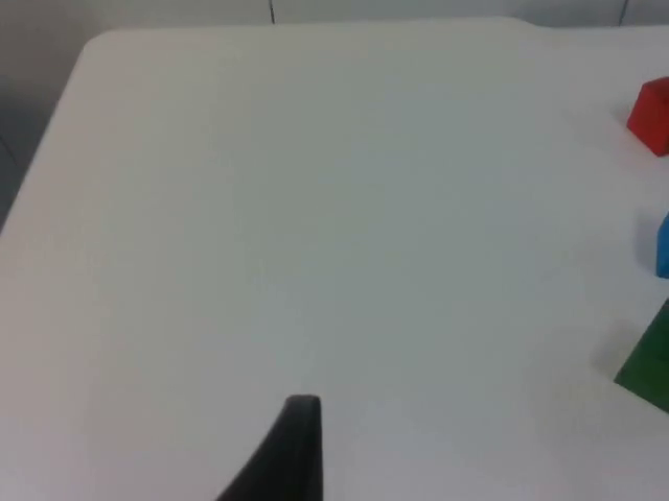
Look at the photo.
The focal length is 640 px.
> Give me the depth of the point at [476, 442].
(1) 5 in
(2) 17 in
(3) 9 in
(2) 17 in
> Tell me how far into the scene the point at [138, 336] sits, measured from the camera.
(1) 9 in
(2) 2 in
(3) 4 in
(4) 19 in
(4) 19 in
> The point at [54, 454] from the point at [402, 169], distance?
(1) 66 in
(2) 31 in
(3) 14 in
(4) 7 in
(3) 14 in
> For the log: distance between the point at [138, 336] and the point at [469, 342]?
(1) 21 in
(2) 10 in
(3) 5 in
(2) 10 in
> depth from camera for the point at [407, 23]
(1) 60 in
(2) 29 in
(2) 29 in
